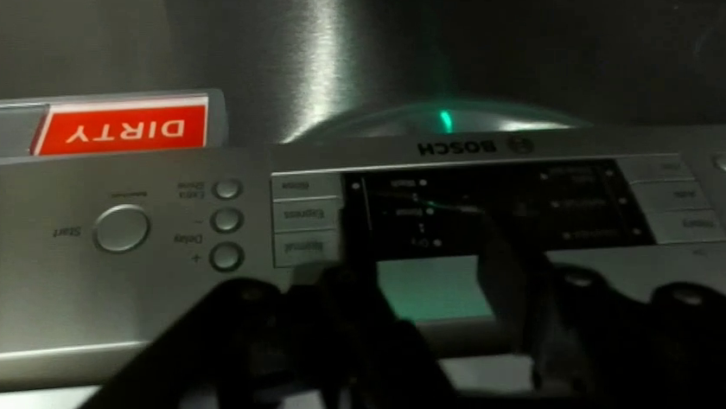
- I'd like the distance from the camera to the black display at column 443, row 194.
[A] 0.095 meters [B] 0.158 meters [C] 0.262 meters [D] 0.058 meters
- [C]
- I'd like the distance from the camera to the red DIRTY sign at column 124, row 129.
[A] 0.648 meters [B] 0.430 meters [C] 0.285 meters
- [C]
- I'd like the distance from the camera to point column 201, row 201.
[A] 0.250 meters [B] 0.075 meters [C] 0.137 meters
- [A]
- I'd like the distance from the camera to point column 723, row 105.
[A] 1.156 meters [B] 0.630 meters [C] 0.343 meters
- [C]
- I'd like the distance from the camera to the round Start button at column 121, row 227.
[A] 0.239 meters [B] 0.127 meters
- [A]
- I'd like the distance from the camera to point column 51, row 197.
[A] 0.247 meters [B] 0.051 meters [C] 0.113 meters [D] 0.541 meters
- [A]
